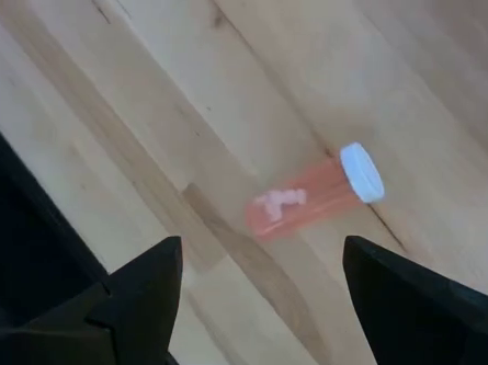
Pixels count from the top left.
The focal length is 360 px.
Q: Hey, if I nudge the gripper 70 mm forward, are the fingertips going to end up past the white cap at (358, 164)? (Y/N)
A: Y
Q: Express, in the camera's frame, the shift needed to bring the white cap at (358, 164) to the location of the small orange-red bottle at (339, 184): left/right, up/down, forward/back. No need to be exact.
A: 3 mm left / 8 mm down / 17 mm forward
